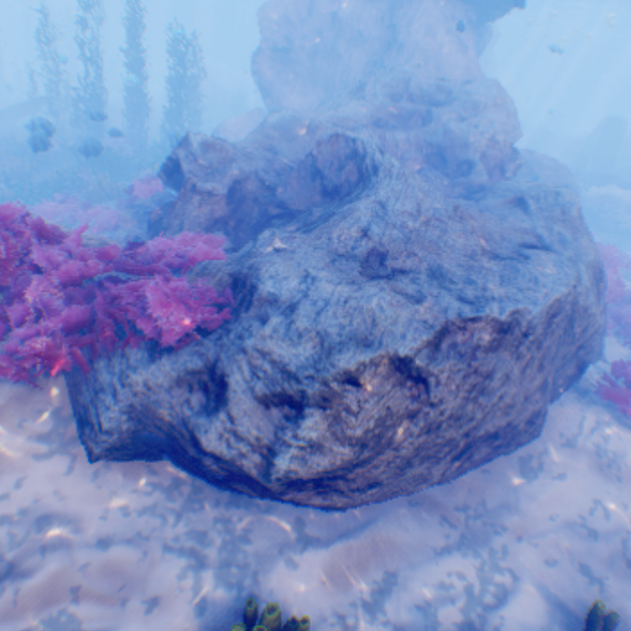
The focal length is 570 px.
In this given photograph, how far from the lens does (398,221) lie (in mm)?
7989

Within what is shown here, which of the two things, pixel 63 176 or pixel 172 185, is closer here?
pixel 172 185

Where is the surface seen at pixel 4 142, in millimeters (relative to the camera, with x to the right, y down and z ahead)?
(-13177, -7558, 25337)

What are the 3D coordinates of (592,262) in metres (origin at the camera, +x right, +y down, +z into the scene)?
(4.83, -0.94, 9.49)

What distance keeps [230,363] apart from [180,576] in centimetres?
204

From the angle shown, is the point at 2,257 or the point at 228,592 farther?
the point at 2,257

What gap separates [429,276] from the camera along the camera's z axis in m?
7.03

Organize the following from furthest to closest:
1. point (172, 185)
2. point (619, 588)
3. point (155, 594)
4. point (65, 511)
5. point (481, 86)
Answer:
1. point (481, 86)
2. point (172, 185)
3. point (619, 588)
4. point (65, 511)
5. point (155, 594)

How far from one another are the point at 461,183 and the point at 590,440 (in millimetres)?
7042

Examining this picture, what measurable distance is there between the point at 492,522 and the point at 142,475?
14.5ft

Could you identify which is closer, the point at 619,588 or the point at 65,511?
the point at 65,511

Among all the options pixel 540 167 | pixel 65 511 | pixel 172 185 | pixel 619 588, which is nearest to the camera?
pixel 65 511

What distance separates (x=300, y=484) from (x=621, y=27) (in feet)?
252

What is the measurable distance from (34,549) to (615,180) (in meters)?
30.9

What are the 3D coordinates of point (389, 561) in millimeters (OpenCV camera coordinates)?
(889, 2763, 6826)

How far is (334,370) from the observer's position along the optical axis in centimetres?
579

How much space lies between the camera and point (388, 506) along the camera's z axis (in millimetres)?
7566

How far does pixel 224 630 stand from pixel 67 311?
3655 mm

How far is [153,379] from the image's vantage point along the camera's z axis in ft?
21.2

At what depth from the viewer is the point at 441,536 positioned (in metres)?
7.29

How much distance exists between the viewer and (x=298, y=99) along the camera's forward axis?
2273cm

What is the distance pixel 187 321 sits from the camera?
6.46 m

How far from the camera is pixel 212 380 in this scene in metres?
6.37
